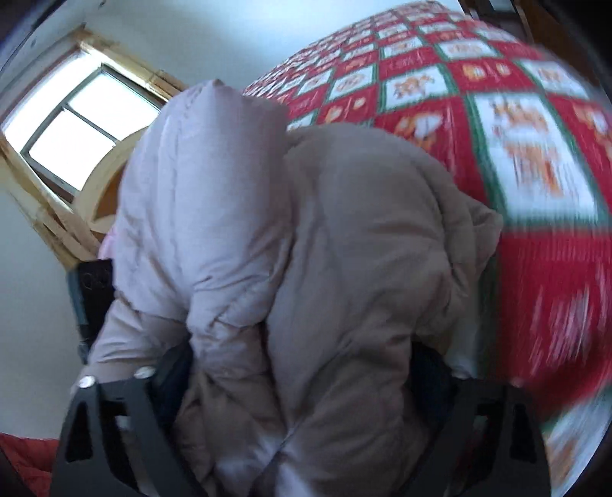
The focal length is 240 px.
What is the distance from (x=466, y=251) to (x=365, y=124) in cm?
19.3

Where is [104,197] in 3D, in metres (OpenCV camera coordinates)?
(-1.341, -0.434, 1.158)

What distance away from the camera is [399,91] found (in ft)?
0.658

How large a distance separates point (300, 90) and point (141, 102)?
205.8cm

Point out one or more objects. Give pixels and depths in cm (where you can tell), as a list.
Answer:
- wooden headboard [111, 184]: 118.8 cm
- bed [536, 115]
- jacket [344, 229]
- window [77, 126]

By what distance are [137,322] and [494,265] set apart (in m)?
0.184

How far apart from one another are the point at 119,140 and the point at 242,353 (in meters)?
1.895

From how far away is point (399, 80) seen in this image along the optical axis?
21.0 centimetres

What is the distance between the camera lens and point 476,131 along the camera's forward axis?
0.401ft

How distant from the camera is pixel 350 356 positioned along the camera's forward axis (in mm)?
66

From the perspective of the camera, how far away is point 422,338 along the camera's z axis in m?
0.081

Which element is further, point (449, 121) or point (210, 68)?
point (210, 68)

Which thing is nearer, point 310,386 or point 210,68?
point 310,386

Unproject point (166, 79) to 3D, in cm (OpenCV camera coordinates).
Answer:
(-114.4, -156.4, 131.6)

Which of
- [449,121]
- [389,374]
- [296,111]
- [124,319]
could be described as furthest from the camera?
[296,111]

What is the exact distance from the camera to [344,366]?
2.58 inches

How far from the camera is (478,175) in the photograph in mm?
113

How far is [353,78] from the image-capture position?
0.284 m
